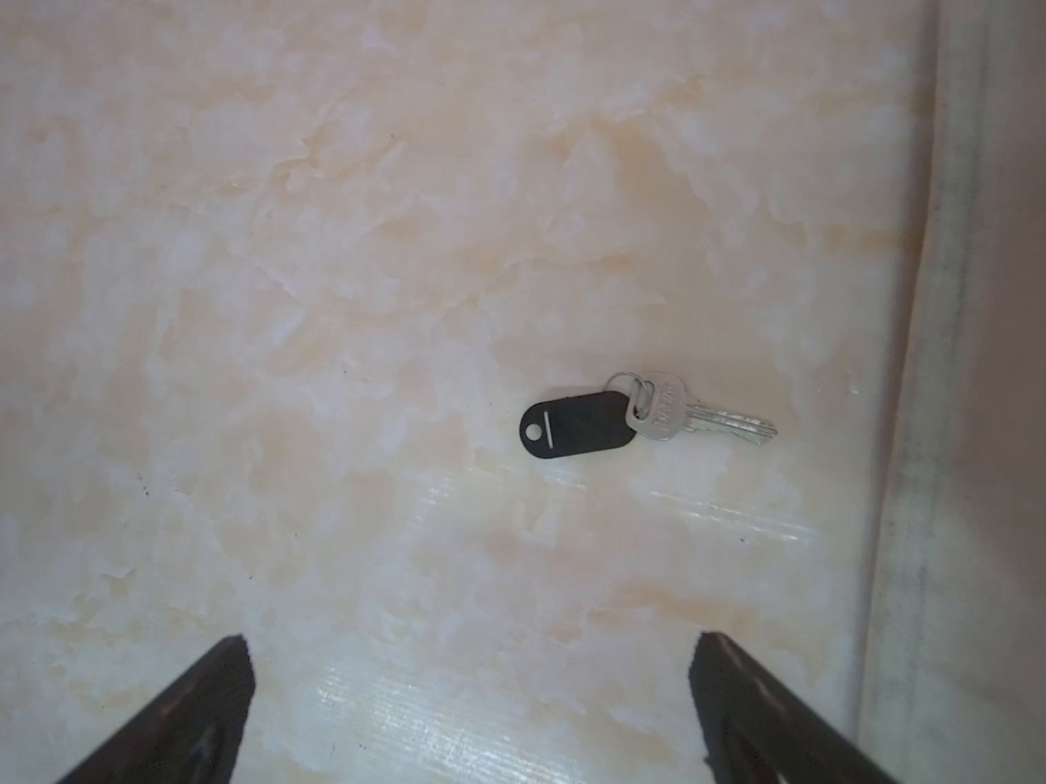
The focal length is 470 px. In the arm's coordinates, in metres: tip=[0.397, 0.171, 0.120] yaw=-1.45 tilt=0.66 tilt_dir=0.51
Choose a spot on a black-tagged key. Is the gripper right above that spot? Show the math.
Black-tagged key: pixel (627, 420)
Going straight down, the gripper lands at: (538, 558)
Offset right in the image ≈ 0.039 m
Offset up in the image ≈ 0.053 m
Image right, in the arm's axes = (cos(yaw), sin(yaw)) = (cos(-1.45), sin(-1.45)) = (0.121, -0.993)
Image up, in the arm's axes = (-sin(yaw), cos(yaw)) = (0.993, 0.121)
Move = offset right × image right + offset up × image up = 0.039 × (0.121, -0.993) + 0.053 × (0.993, 0.121) = (0.057, -0.032) m
Target = tip + move = (0.397, 0.171) + (0.057, -0.032) = (0.454, 0.139) m
Length of the move = √(0.057² + (-0.032)²) = 0.065 m
Lined up (within 0.02 m)? 0.065 ≥ 0.02, so no
